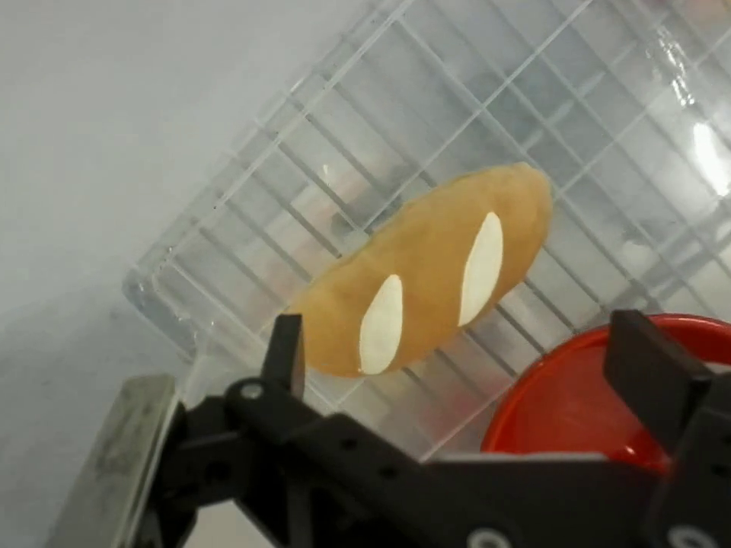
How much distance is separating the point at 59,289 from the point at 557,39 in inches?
11.33

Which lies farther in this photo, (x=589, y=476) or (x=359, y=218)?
(x=359, y=218)

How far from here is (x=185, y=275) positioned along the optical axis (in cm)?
29.9

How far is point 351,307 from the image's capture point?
24.9 cm

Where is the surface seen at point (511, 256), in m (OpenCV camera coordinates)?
(0.064, -0.007, 0.244)

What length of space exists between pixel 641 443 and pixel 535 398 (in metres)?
0.07

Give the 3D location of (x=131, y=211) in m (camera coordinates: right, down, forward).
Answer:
(-0.122, -0.033, 0.290)

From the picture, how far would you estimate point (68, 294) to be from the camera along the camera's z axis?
30.0cm

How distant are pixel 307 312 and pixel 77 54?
169 millimetres

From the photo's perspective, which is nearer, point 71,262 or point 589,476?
point 589,476

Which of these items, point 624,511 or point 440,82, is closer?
point 624,511

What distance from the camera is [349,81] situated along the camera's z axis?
27.8 cm

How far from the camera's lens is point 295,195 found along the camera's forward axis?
29.0 cm

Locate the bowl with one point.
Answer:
(568, 404)

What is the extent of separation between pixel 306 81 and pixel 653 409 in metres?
0.21

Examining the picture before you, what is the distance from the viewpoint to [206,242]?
295 mm

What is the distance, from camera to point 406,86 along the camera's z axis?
0.915 feet

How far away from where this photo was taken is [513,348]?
31.5 cm

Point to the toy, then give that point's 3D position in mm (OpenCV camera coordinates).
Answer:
(431,274), at (28, 0, 240)
